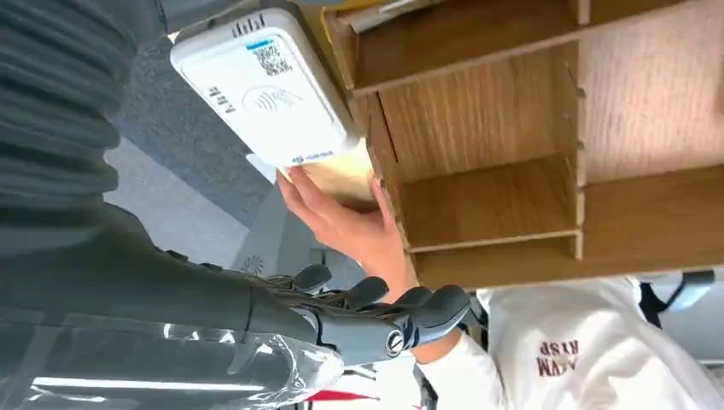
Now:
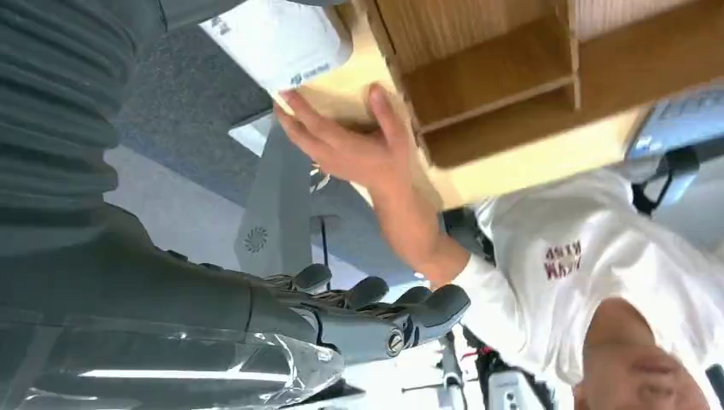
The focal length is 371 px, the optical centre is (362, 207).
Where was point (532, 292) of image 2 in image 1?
[520, 386]
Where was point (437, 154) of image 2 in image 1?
[425, 271]
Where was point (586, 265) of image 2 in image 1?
[582, 367]
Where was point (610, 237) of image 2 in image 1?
[611, 341]
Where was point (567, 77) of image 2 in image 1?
[570, 230]
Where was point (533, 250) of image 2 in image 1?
[527, 341]
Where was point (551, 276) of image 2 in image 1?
[543, 373]
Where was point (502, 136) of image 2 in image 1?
[495, 270]
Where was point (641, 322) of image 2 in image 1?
out of view
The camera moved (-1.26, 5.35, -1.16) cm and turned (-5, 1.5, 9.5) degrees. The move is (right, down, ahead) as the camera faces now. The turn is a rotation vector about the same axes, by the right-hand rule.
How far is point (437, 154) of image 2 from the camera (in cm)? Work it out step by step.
Same point in image 1: (425, 271)
Lens distortion: small
Without the rotation = (425, 271) rotated by (5, -1.5, -9.5) degrees = (421, 228)
Shift in y = 228 - 154 = 74 px
Pixels from centre = 228 - 207 = 21 px
Depth = (focal length × move down - pixels from centre × move ahead) / shift = (371 × 5.35 - 21 × (-1.16)) / 74 = (1984.85 - (-24.36)) / 74 = 2009.21 / 74 = 27.2 cm
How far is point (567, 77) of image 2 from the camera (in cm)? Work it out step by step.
Same point in image 1: (570, 230)
Lens distortion: small
Without the rotation = (570, 230) rotated by (5, -1.5, -9.5) degrees = (556, 164)
Shift in y = 164 - 77 = 87 px
Pixels from centre = 164 - 207 = -43 px
Depth = (focal length × move down - pixels from centre × move ahead) / shift = (371 × 5.35 - (-43) × (-1.16)) / 87 = (1984.85 - 49.88) / 87 = 1934.97 / 87 = 22.2 cm
